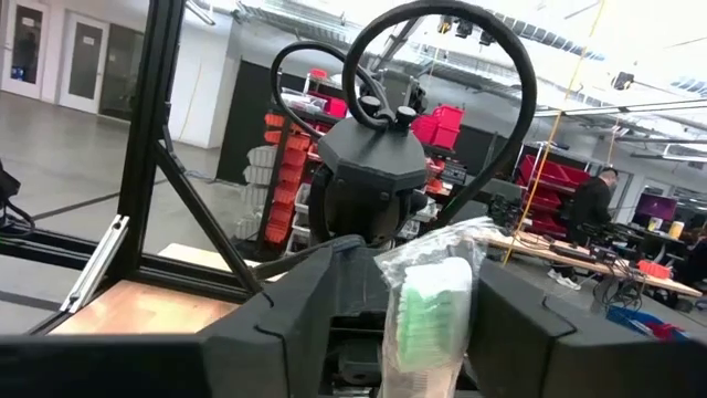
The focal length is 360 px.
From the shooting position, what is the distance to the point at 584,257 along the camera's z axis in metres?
2.37

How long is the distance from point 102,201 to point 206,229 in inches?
122.23

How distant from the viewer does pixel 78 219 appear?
2592 millimetres

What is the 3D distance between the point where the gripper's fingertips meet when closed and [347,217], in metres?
0.12

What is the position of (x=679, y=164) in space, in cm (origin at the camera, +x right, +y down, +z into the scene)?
(434.8, -49.1, 472.3)

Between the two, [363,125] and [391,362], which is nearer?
[391,362]

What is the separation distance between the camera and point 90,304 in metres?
0.49

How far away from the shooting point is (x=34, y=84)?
4436 mm

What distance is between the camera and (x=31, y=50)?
4.36 meters

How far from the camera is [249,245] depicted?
106.71 inches

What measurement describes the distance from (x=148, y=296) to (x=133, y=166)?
20.1 centimetres

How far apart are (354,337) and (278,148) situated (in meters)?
2.43

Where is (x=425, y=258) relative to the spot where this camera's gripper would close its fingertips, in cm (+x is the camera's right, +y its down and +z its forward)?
(0.7, -0.4, -2.1)

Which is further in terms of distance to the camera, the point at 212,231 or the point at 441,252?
the point at 212,231

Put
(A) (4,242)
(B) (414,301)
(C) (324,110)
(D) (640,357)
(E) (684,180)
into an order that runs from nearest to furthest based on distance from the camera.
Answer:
(D) (640,357) < (B) (414,301) < (A) (4,242) < (C) (324,110) < (E) (684,180)

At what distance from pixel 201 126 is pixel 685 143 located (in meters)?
6.29

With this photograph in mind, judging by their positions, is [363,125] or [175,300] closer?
[363,125]

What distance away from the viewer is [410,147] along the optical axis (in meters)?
0.22

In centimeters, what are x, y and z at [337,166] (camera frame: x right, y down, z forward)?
(-1.0, -1.9, 20.2)

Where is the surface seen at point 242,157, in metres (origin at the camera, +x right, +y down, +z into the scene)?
(-1.236, -0.475, 3.910)

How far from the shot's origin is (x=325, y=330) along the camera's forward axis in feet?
0.29

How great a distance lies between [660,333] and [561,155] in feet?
9.51

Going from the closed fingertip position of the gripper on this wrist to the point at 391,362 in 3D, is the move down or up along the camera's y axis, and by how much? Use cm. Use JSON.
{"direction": "down", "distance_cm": 2.3}

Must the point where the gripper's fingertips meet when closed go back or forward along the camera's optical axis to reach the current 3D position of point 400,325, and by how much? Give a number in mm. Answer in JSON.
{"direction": "back", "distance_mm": 24}

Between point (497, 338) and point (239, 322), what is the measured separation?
5.2 cm

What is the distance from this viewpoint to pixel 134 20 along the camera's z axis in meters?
4.38

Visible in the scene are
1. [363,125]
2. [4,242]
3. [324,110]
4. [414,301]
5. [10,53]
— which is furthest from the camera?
[10,53]
